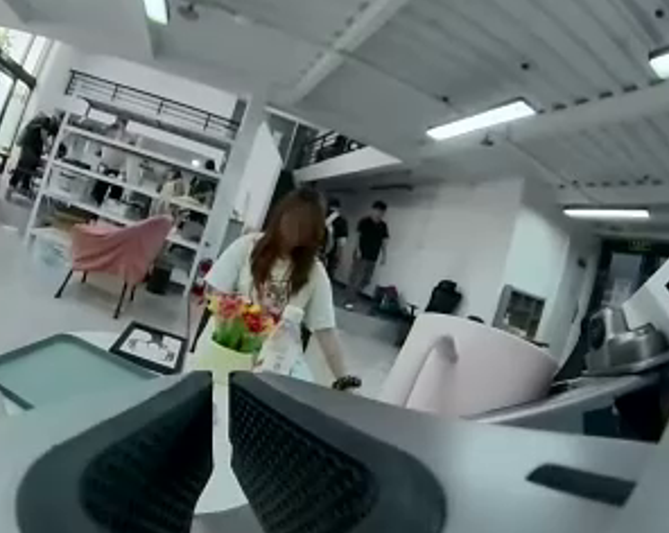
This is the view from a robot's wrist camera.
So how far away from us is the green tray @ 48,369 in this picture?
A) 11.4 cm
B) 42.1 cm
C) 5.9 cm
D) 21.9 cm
B)
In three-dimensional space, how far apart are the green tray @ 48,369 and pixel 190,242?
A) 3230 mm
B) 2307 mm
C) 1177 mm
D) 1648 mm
A)
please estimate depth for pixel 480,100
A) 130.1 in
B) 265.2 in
A)
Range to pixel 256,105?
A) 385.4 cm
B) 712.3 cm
A)
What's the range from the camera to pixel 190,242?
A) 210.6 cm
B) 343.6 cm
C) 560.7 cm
B)
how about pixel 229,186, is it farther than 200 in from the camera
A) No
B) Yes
A)
